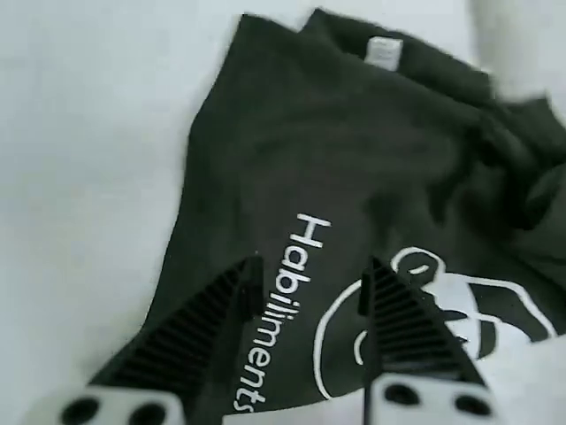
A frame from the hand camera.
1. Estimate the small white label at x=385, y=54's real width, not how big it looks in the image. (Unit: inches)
Approximately 0.7 in
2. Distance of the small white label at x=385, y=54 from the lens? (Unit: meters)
Approximately 0.220 m
